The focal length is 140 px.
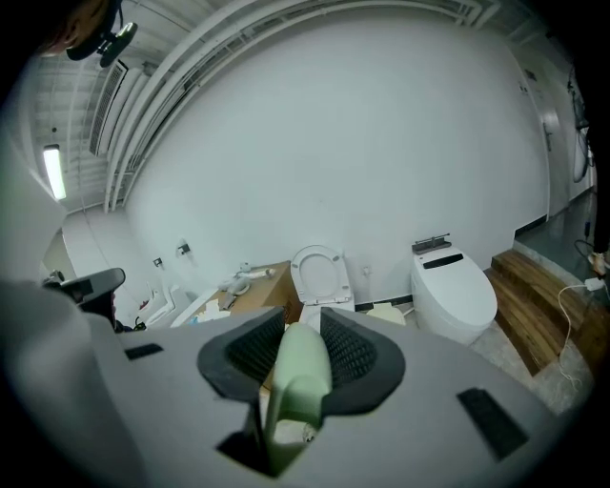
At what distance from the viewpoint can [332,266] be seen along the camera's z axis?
0.88 meters

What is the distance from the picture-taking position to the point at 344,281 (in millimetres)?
868

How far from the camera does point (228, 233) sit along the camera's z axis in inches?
50.24

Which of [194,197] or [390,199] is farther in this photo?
[194,197]

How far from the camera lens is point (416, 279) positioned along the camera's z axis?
2.533ft

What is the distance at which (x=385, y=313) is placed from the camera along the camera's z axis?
699 millimetres

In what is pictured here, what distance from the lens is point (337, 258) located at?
849 millimetres

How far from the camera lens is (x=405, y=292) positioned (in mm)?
1058

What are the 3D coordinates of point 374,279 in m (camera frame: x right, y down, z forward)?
(0.570, 0.324, 1.090)

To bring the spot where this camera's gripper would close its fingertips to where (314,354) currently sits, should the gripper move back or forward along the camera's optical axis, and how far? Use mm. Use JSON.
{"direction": "back", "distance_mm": 28}

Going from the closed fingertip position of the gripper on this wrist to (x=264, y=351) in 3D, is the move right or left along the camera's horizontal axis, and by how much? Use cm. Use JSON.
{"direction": "left", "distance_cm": 2.0}

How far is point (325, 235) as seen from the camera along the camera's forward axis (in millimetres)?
1066

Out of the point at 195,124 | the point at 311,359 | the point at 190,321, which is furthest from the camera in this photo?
the point at 195,124

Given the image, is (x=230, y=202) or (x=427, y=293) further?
(x=230, y=202)

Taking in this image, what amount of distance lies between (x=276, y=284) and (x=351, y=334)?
92.8 centimetres

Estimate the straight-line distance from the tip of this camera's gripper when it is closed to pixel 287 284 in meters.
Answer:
1.01

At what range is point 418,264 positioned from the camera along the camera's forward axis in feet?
2.61

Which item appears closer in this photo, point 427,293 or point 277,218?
point 427,293

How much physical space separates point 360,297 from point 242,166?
149.1 centimetres

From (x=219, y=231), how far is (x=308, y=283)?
3.263 ft

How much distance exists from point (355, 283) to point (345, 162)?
3.059ft

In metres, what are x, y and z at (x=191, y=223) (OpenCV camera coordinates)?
(-1.272, -0.188, 1.370)

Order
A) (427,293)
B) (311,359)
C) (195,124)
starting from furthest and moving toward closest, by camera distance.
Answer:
(195,124) > (427,293) > (311,359)

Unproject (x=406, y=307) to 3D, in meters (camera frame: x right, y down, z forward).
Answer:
(0.905, 0.596, 1.054)

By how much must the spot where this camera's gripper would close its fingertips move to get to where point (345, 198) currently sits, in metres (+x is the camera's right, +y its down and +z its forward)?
(0.289, -0.339, 0.842)

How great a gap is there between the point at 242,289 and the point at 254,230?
0.50m

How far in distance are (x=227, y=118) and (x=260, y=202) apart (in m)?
0.82
